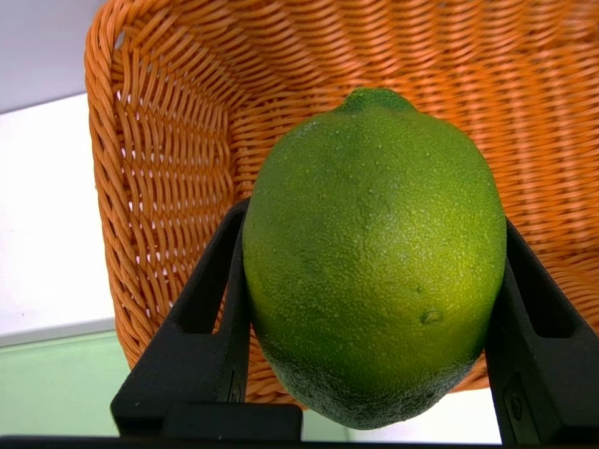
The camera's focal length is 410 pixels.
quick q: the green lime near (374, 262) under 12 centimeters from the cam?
Yes
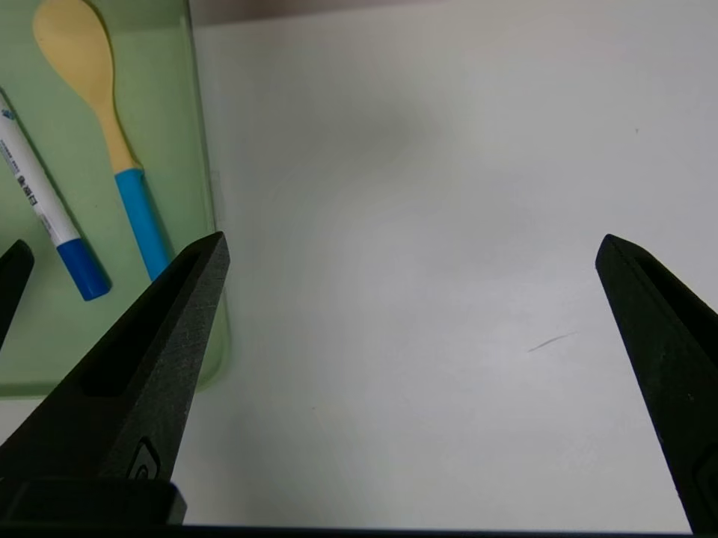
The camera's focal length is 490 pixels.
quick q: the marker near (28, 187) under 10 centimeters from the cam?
No
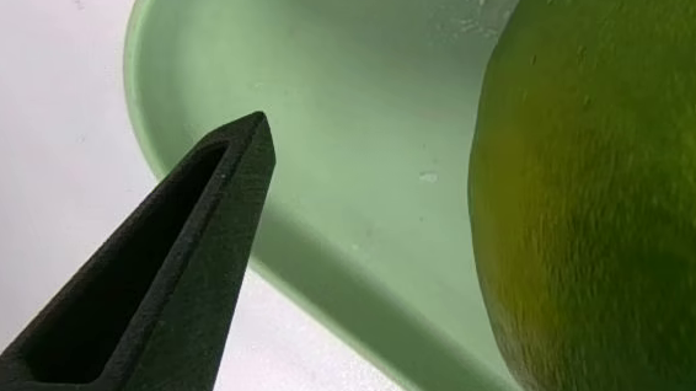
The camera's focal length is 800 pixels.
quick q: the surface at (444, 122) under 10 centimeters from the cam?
No
